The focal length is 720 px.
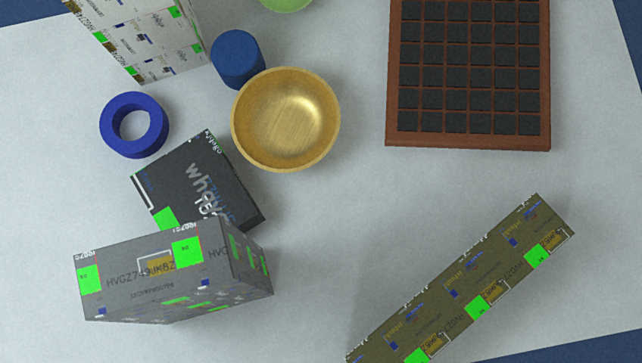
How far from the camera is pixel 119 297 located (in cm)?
40.8

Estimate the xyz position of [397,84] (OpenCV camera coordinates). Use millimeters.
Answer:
(61, -79, 582)

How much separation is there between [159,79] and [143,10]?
0.391 feet

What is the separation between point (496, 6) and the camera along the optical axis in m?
0.587

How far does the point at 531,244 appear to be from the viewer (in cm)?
52.0

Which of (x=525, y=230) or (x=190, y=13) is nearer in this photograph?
(x=525, y=230)

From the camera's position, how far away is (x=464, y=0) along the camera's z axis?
0.593 meters

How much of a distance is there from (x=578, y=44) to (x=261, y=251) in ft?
1.016

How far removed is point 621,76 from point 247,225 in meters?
0.325

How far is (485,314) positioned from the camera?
0.553m

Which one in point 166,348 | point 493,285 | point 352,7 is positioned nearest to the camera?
point 493,285

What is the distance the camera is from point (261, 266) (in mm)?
538

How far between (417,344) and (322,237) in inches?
4.59

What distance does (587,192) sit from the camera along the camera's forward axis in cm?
56.7

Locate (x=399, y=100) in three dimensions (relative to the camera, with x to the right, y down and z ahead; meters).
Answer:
(0.063, -0.065, 0.576)

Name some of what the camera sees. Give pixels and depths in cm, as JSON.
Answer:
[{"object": "box", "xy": [196, 187], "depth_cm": 55.9}]

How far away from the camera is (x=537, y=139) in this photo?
0.565m

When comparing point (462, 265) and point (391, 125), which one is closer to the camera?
point (462, 265)
